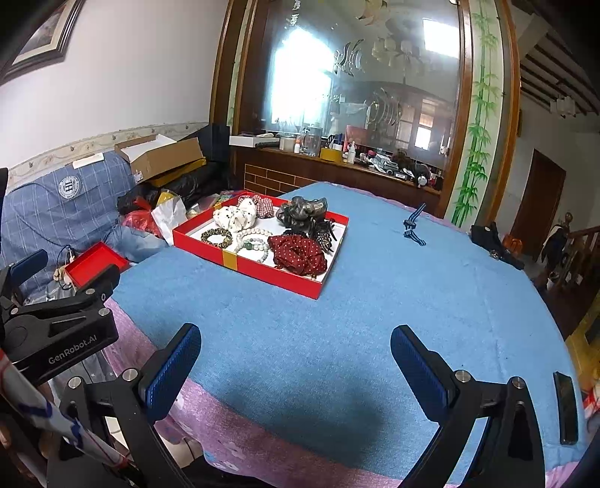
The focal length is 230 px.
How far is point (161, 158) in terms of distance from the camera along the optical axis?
0.877 metres

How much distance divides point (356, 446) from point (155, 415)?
0.178 metres

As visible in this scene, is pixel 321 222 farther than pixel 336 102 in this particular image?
No

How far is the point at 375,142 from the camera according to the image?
1.033 m

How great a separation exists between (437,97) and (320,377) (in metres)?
1.241

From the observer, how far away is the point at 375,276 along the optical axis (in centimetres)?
38.3

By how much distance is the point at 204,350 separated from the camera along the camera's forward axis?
21.9 cm

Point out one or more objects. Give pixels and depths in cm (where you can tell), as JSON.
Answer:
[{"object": "red tray", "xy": [278, 275], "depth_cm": 31.4}, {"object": "dark phone", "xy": [565, 407]}, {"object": "pale bead bracelet", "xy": [252, 244]}, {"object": "striped blue cord", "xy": [413, 226]}]

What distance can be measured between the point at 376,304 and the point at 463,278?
0.280 meters

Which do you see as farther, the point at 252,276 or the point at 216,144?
the point at 216,144

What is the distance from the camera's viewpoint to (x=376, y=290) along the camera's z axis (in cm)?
34.8

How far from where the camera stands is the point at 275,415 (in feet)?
0.562

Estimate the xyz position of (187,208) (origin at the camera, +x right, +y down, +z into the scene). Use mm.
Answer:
(-547, -258, 1048)

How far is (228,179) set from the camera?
132.4 centimetres

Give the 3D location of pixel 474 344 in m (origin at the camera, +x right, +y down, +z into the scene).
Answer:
(0.273, 0.129, 0.257)

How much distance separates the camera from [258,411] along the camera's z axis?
17.2 centimetres

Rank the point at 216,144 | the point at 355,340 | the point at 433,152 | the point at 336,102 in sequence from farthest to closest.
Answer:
1. the point at 216,144
2. the point at 336,102
3. the point at 433,152
4. the point at 355,340

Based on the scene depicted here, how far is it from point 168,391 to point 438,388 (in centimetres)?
9.8
